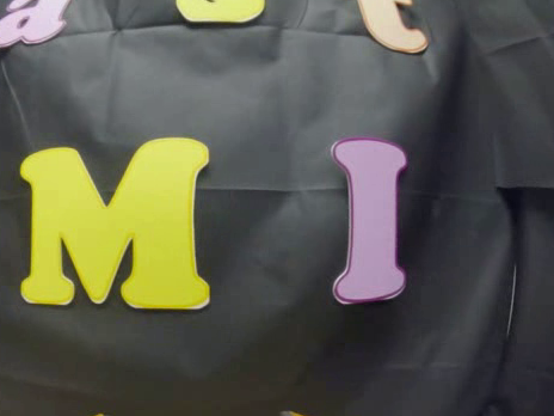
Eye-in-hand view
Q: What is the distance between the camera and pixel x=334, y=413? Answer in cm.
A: Approximately 66.4 cm
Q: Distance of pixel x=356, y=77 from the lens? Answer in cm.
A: Approximately 77.7 cm
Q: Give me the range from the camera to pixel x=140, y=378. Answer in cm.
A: Approximately 61.8 cm
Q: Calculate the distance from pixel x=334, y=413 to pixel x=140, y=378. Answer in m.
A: Approximately 0.389 m
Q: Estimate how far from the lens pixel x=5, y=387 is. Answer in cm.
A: Approximately 58.9 cm
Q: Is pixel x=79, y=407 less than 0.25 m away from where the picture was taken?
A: No
